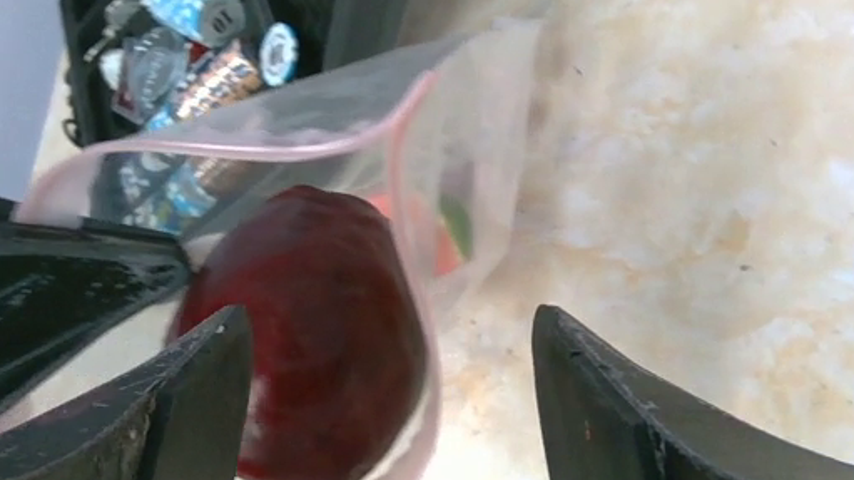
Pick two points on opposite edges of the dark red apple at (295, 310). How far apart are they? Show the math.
Physical span ≈ 7.3 cm
Edges: (250, 218), (372, 468)
Span in the image = √((372 - 250)² + (468 - 218)²) = 278 px
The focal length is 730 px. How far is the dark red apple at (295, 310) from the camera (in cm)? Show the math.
Depth = focal length × physical span / span in the image = 730 × 7.3 / 278 = 19.2 cm
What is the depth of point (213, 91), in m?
0.487
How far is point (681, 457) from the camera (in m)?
0.075
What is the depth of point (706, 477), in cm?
6.8
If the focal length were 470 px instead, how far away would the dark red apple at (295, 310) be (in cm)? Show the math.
Depth = focal length × physical span / span in the image = 470 × 7.3 / 278 = 12.3 cm
